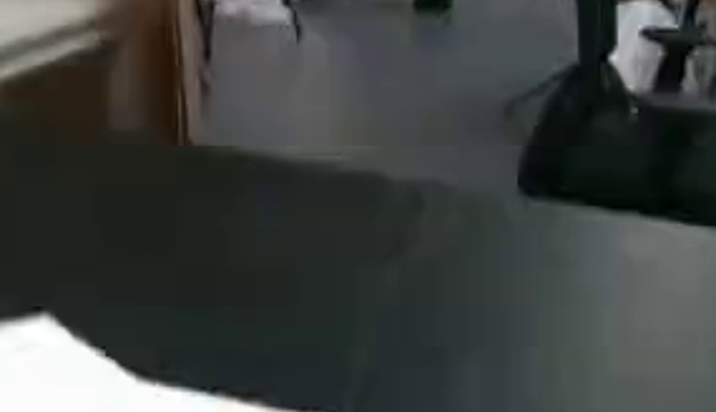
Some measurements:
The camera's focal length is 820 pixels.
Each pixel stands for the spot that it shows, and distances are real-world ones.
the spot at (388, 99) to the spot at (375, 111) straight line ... 0.22m
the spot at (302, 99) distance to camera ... 3.54m
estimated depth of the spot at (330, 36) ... 4.54m
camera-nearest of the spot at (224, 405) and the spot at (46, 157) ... The spot at (224, 405)
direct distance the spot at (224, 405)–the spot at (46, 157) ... 0.33m
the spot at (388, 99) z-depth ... 3.65m
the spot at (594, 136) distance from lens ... 1.56m
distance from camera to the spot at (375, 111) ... 3.45m
